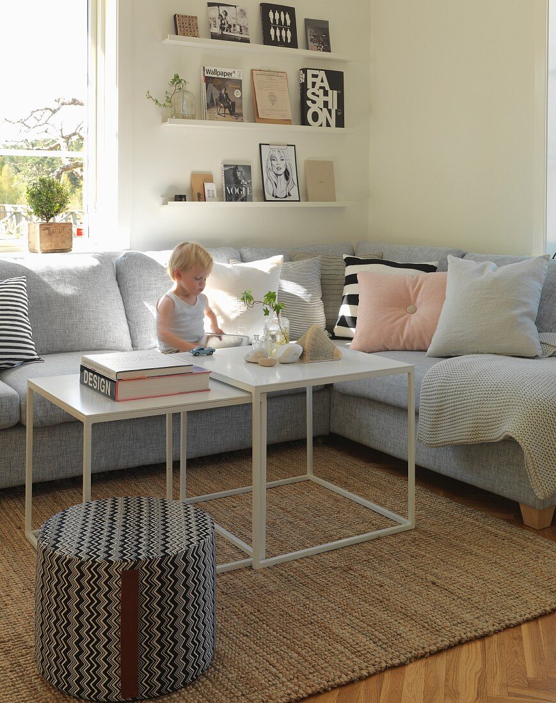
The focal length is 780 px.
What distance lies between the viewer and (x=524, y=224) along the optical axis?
3.61 meters

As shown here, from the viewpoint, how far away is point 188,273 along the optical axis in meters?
3.01

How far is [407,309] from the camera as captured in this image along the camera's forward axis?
11.1 feet

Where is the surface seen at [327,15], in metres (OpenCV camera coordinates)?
(0.28, -1.85, 4.29)

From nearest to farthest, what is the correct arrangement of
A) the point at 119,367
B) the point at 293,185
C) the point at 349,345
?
1. the point at 119,367
2. the point at 349,345
3. the point at 293,185

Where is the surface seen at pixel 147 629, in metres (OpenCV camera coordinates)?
(-0.27, 0.58, 1.62)

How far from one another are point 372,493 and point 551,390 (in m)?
0.78

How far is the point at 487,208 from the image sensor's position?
3.81m

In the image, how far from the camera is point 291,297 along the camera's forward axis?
367 cm

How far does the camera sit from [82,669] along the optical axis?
1.62 m

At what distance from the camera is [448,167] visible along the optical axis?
402 cm

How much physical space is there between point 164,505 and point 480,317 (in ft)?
5.28

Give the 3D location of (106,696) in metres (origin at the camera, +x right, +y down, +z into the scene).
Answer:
(-0.36, 0.72, 1.61)

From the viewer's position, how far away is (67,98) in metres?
3.79

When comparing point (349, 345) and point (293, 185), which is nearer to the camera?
point (349, 345)

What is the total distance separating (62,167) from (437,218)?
1.94 meters

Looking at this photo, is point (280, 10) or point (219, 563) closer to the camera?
point (219, 563)

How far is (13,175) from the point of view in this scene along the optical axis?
369 centimetres

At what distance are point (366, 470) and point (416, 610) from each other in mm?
1134

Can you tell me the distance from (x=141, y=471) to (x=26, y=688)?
1457 mm

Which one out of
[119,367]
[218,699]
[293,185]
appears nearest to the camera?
[218,699]

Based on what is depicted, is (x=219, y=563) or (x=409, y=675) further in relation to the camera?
(x=219, y=563)

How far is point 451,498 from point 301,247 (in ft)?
6.00
